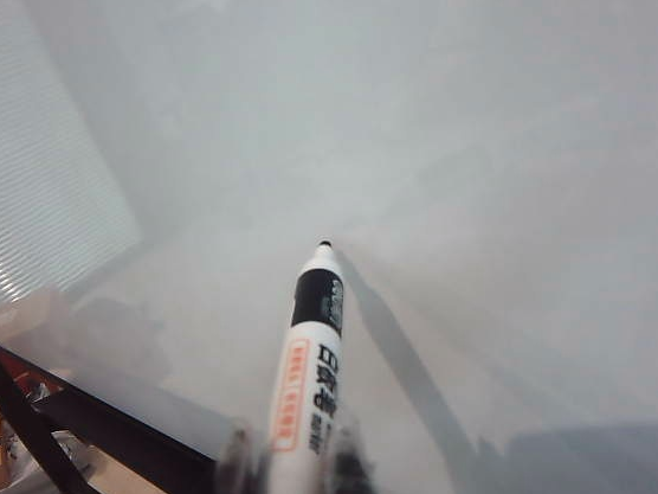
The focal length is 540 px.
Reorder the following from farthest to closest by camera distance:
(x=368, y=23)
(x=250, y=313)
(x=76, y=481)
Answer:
(x=76, y=481)
(x=250, y=313)
(x=368, y=23)

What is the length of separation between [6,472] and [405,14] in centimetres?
196.9

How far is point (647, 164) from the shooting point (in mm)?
121

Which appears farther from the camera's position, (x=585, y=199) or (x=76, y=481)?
(x=76, y=481)

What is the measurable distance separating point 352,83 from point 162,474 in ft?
1.318

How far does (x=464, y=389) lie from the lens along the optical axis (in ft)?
0.660

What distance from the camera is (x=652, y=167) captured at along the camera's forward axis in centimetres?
12.1

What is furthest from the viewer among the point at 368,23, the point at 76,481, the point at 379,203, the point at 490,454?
the point at 76,481

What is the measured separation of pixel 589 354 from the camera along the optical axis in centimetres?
15.8

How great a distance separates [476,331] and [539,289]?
0.105ft

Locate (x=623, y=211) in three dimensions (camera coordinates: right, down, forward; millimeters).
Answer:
(71, -9, 130)

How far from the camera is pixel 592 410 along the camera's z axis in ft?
0.553

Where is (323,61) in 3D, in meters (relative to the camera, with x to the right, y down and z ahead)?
(-0.002, -0.058, 0.166)

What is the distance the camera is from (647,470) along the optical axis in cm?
16.7

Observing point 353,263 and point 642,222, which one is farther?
point 353,263

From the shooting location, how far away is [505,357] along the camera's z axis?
18.0cm

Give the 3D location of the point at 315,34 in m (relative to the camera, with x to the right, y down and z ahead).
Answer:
(-0.004, -0.065, 0.164)

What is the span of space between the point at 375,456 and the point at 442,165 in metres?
0.169

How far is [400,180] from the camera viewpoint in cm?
16.8

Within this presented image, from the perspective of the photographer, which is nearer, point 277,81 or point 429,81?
point 429,81

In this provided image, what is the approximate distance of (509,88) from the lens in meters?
0.134

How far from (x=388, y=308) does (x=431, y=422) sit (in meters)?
0.057
